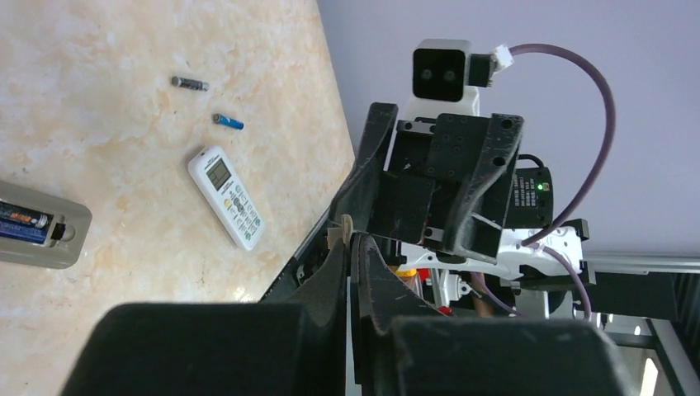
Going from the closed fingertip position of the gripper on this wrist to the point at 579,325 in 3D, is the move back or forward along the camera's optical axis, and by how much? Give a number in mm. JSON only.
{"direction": "back", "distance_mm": 115}

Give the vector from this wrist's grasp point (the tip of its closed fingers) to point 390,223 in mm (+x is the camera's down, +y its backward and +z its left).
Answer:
(-1, -111, -25)

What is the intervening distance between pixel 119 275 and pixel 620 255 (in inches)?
38.02

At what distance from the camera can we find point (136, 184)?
327 millimetres

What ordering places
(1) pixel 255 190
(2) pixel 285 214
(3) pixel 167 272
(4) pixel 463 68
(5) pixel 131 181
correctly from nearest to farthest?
(4) pixel 463 68 < (5) pixel 131 181 < (3) pixel 167 272 < (1) pixel 255 190 < (2) pixel 285 214

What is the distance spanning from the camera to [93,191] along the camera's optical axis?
0.958ft

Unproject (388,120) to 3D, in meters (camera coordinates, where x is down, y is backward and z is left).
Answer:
(-0.057, -0.264, -0.024)

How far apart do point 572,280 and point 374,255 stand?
1.589 feet

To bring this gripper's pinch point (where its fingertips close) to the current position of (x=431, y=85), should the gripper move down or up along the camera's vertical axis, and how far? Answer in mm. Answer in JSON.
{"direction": "up", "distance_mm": 108}

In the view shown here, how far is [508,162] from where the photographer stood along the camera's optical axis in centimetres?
22.4

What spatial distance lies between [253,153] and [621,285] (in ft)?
2.79

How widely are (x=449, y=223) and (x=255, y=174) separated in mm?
357

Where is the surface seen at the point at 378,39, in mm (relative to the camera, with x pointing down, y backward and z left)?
(-323, -722, -46)

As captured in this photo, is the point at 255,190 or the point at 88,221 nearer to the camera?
the point at 88,221

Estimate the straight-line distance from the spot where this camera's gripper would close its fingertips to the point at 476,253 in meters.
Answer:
0.10

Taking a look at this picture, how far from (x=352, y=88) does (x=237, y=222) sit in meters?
0.48

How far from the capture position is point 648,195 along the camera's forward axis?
0.72 m

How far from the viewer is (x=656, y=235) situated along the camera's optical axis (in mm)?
763

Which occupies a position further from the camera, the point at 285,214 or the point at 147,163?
the point at 285,214

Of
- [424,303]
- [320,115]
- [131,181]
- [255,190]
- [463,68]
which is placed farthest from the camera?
[320,115]

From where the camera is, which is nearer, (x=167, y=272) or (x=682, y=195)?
(x=167, y=272)

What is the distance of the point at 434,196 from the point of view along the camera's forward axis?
261 mm

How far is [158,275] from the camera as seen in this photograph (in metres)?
0.34

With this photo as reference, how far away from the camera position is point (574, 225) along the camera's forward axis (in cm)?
50.3

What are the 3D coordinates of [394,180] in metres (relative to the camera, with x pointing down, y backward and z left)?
(-0.013, -0.266, -0.028)

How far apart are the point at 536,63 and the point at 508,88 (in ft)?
0.21

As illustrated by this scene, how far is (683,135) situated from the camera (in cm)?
65.0
